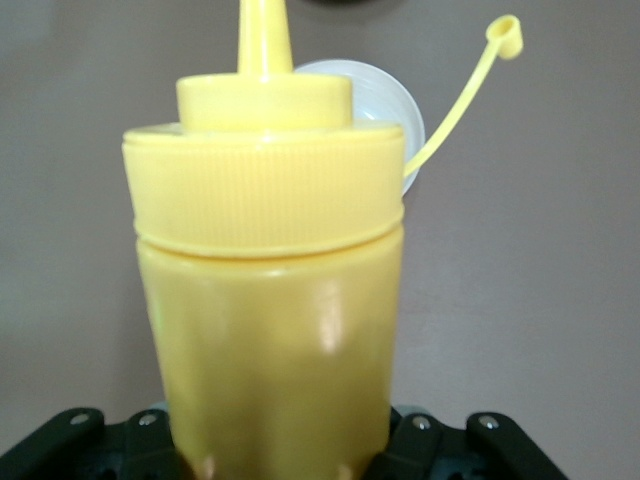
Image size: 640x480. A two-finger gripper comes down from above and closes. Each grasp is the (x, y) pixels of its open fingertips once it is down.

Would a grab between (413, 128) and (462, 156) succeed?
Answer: Yes

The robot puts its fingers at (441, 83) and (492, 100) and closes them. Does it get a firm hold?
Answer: No

